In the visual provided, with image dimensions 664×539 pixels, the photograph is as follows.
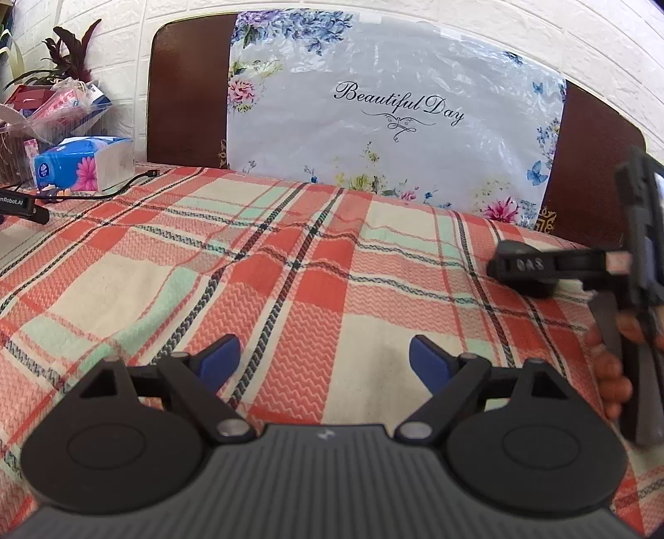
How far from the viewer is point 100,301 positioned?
15.5 cm

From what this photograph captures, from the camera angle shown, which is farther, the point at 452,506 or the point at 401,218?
the point at 401,218

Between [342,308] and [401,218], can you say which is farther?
[401,218]

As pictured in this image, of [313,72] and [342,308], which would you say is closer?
[342,308]

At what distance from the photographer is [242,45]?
1.050 feet

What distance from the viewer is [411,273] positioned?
0.222 m

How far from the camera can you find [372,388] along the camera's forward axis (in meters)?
0.136

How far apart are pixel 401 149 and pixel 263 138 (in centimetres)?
18.0

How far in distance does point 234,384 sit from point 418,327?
10.7 centimetres

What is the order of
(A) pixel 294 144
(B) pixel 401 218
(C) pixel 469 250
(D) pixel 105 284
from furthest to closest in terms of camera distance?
(A) pixel 294 144, (B) pixel 401 218, (C) pixel 469 250, (D) pixel 105 284

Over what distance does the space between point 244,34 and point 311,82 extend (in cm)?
12.1

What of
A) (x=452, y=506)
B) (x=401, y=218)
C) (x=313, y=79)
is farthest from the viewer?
(x=313, y=79)

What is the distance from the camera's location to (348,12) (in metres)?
0.287

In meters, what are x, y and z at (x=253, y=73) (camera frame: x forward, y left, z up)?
(0.338, 0.090, 0.252)

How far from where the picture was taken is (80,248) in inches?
7.67

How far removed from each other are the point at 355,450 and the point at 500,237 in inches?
12.82

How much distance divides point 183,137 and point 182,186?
0.136m

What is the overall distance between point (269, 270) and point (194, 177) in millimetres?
233

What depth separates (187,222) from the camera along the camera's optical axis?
250 millimetres

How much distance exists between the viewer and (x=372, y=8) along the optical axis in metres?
0.288

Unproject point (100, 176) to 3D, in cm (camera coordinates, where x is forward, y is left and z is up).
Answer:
(28.4, 26.3, 10.8)

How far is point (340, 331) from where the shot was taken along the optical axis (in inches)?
6.53

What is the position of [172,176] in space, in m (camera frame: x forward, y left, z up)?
(0.357, 0.197, 0.119)
